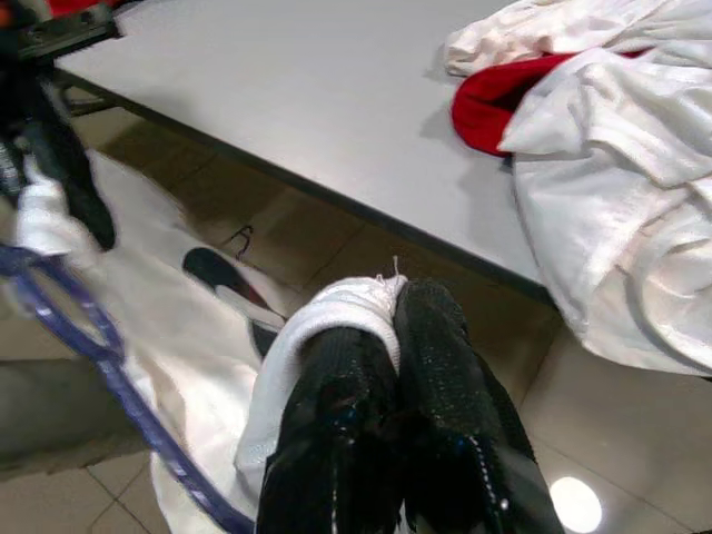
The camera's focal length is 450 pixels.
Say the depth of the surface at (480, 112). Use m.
Approximately 0.332 meters

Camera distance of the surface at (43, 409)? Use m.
Approximately 0.347 meters

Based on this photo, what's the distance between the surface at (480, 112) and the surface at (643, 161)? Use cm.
Approximately 13.0 centimeters

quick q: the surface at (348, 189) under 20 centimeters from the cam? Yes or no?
No

